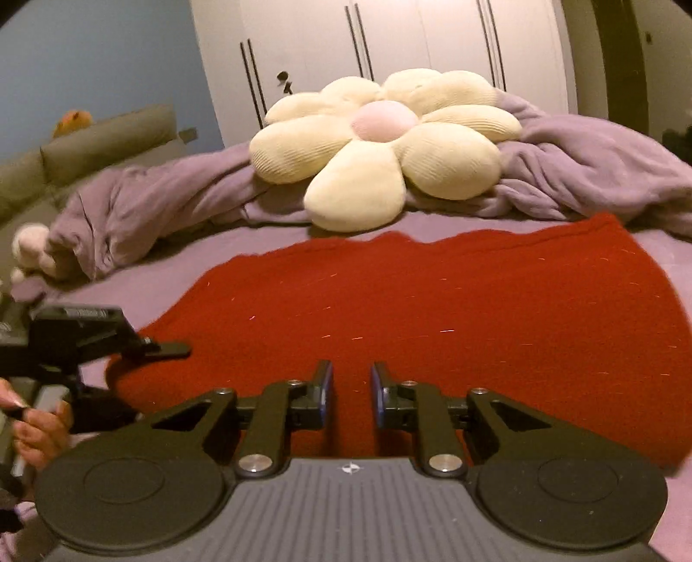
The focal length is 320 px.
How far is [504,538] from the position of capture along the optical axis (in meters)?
0.04

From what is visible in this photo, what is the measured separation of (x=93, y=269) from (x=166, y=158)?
3.853 ft

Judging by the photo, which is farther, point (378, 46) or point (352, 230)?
point (378, 46)

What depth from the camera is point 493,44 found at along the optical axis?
1.38m

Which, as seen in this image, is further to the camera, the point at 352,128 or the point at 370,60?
the point at 370,60

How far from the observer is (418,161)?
18.55 inches

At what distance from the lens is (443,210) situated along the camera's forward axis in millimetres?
483

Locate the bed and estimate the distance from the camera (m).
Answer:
(172, 268), 0.553 m

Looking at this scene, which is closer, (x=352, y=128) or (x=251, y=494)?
(x=251, y=494)

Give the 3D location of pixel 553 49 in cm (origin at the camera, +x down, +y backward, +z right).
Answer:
(-146.6, -125.3, 122.4)

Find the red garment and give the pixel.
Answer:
(432,311)

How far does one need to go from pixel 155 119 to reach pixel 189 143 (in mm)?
635

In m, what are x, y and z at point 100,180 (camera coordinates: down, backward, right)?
(-0.309, -0.659, -0.711)

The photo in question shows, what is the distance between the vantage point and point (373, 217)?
0.47 m

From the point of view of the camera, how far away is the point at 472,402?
8.3 cm

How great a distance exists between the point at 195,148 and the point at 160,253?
1806 mm

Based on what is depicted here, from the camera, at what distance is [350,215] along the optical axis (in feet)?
1.56

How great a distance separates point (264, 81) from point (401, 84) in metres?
1.78

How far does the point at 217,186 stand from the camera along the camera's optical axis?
615 millimetres
